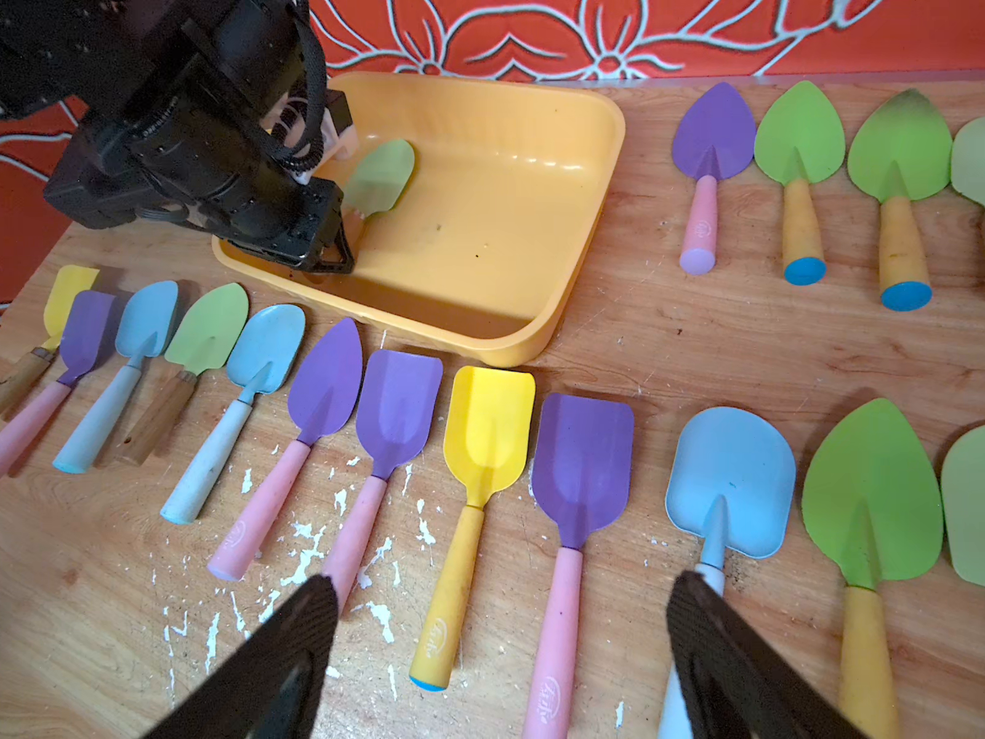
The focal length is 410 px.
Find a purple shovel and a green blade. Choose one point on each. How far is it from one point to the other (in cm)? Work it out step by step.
Purple shovel: at (587, 429), depth ≈ 31.0 cm
Green blade: at (870, 486), depth ≈ 26.3 cm
Gap in the image plane ≈ 17.3 cm
Depth gap = 31.0 - 26.3 = 4.7 cm
Total distance = sqrt(gap in the image plane^2 + depth gap^2) = sqrt(17.3^2 + 4.7^2) = 17.9 cm
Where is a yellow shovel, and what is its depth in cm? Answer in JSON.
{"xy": [74, 278], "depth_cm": 50.3}
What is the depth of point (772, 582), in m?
0.261
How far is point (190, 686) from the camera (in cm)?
31.0
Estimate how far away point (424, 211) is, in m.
0.448
